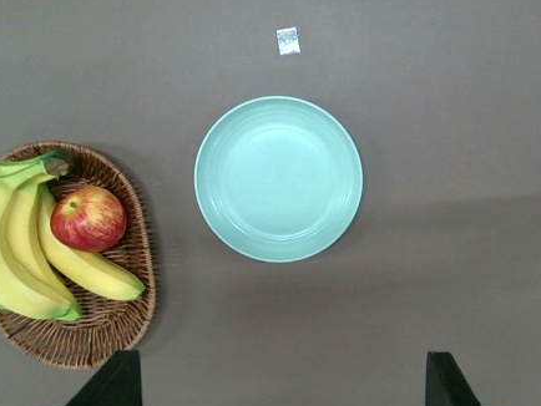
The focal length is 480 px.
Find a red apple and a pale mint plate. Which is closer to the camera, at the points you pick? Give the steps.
Red apple: at (89, 218), depth ≈ 52.8 cm
Pale mint plate: at (277, 162), depth ≈ 58.8 cm
Depths: 52.8 < 58.8
Closer to the camera: red apple
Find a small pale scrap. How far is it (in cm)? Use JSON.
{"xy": [288, 36], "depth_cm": 57.3}
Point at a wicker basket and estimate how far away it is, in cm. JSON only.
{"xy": [110, 326], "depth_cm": 60.6}
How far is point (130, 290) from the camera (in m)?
0.57
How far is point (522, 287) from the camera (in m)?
0.61
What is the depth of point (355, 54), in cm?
57.6
